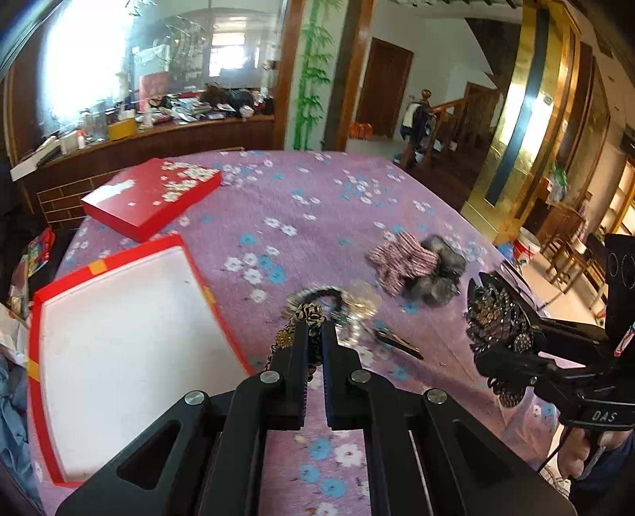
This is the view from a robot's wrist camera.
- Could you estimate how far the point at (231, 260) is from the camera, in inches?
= 12.8
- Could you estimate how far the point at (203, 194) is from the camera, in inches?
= 17.0
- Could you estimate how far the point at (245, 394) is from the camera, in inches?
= 2.8
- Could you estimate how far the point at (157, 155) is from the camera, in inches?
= 24.5
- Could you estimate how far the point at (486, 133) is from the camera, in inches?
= 96.6
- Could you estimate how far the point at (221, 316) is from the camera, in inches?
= 9.2
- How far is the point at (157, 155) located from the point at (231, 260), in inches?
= 24.3
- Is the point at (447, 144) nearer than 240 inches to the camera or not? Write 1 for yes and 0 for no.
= 1
